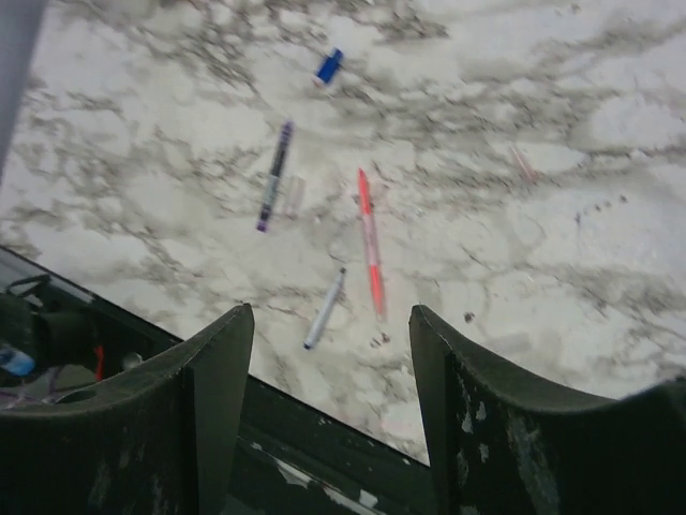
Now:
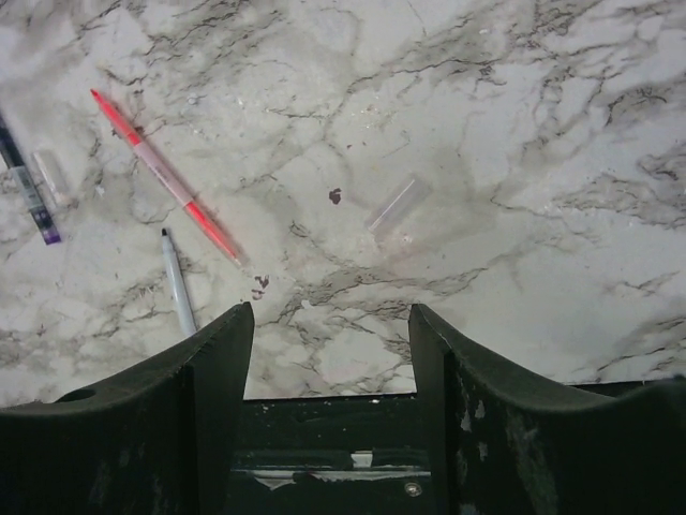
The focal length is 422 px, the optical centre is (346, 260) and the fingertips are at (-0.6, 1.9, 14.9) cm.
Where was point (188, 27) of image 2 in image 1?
[443, 175]
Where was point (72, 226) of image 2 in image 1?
[279, 228]
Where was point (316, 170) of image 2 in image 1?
[467, 296]
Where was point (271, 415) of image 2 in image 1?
[323, 429]
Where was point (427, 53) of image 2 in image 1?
[572, 275]
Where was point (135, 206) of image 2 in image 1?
[333, 243]
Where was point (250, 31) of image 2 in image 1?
[478, 201]
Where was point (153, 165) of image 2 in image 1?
[368, 232]
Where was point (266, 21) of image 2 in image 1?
[491, 202]
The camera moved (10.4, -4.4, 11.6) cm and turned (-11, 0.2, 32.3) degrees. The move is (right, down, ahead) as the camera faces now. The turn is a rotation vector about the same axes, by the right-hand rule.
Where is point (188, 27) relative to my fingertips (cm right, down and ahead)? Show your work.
Same point in image 1: (443, 175)
Lens distortion: small
Without the rotation = (443, 175) rotated by (11, -0.2, -32.3) degrees = (360, 48)
Parallax in x = 360 - 188 = 172 px
Pixels from centre = 360 - 346 = 14 px
Depth = (focal length * move right - pixels from centre * move ahead) / parallax = (422 * 10.4 - 14 * 11.6) / 172 = (4388.8 - 162.4) / 172 = 4226.4 / 172 = 24.6 cm
Right of the camera ≈ -9.4 cm
Down from the camera ≈ -13.8 cm
Offset = (right, down, depth) - fingertips = (-9.4, -13.8, 24.6) - (-0.6, 1.9, 14.9) = (-8.8, -15.7, 9.7) cm
Between the fingers? no
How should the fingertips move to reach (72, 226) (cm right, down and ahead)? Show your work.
Same point in image 1: (279, 228)
Lens distortion: small
Without the rotation = (279, 228) rotated by (11, -0.2, -32.3) degrees = (246, 192)
Parallax in x = 246 - 72 = 174 px
Pixels from centre = 246 - 346 = -100 px
Depth = (focal length * move right - pixels from centre * move ahead) / parallax = (422 * 10.4 - (-100) * 11.6) / 174 = (4388.8 - (-1160)) / 174 = 5548.8 / 174 = 31.9 cm
Right of the camera ≈ -21.0 cm
Down from the camera ≈ -2.6 cm
Offset = (right, down, depth) - fingertips = (-21.0, -2.6, 31.9) - (-0.6, 1.9, 14.9) = (-20.4, -4.5, 17.0) cm
Between the fingers? no
